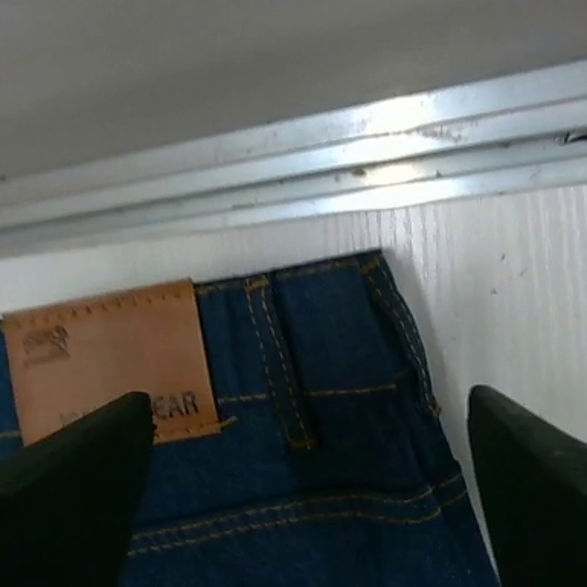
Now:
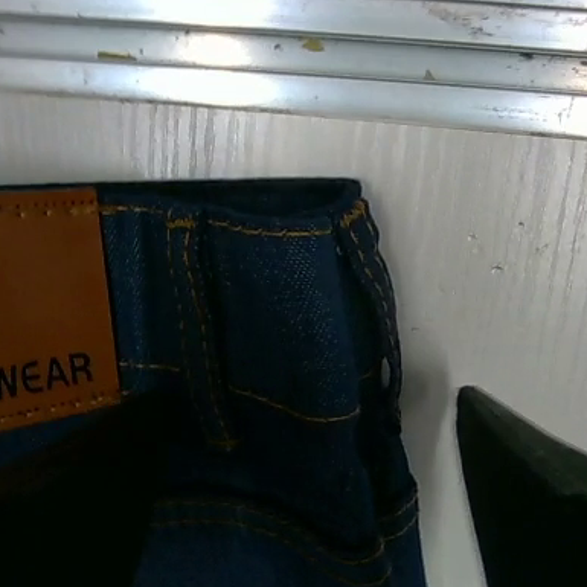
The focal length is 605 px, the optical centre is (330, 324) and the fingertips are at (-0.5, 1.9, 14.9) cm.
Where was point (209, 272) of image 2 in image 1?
[280, 313]
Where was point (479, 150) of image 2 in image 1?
[465, 212]
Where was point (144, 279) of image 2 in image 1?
[229, 334]
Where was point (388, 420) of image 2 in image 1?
[421, 409]
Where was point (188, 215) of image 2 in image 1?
[262, 276]
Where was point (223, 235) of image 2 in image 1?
[288, 283]
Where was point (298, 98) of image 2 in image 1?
[348, 206]
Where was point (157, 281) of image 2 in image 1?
[240, 333]
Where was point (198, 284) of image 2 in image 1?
[275, 322]
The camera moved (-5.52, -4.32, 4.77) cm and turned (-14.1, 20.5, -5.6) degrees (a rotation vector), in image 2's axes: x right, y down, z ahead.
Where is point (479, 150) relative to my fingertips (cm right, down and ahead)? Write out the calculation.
Match in image 1: (465, 212)
Lens distortion: small
Corrected for the turn = (465, 212) rotated by (14.1, -20.5, 5.6) degrees = (266, 54)
Parallax in x = 266 − 479 = -213 px
Pixels from centre = 266 − 330 = -64 px
Depth = (focal length × move right − pixels from centre × move ahead) / parallax = (605 × (-5.52) − (-64) × 4.77) / (-213) = (-3339.6 − (-305.28)) / (-213) = -3034.32 / (-213) = 14.2 cm
Right of the camera = (x − centre x) × depth / focal length = (479 − 330) × 14.2 / 605 = 3.5 cm
Down from the camera = (y − centre y) × depth / focal length = (150 − 324) × 14.2 / 605 = -4.1 cm
From the fingertips = (right, down, depth) − fingertips = (3.5, -4.1, 14.2) − (-0.5, 1.9, 14.9) = (4.0, -6.0, -0.7) cm
Between the fingers? no
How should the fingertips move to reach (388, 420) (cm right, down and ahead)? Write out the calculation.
Match in image 1: (421, 409)
Lens distortion: small
Corrected for the turn = (421, 409) rotated by (14.1, -20.5, 5.6) degrees = (200, 256)
Parallax in x = 200 − 388 = -188 px
Pixels from centre = 200 − 330 = -130 px
Depth = (focal length × move right − pixels from centre × move ahead) / parallax = (605 × (-5.52) − (-130) × 4.77) / (-188) = (-3339.6 − (-620.1)) / (-188) = -2719.5 / (-188) = 14.5 cm
Right of the camera = (x − centre x) × depth / focal length = (388 − 330) × 14.5 / 605 = 1.4 cm
Down from the camera = (y − centre y) × depth / focal length = (420 − 324) × 14.5 / 605 = 2.3 cm
From the fingertips = (right, down, depth) − fingertips = (1.4, 2.3, 14.5) − (-0.5, 1.9, 14.9) = (1.9, 0.4, -0.4) cm
Between the fingers? yes
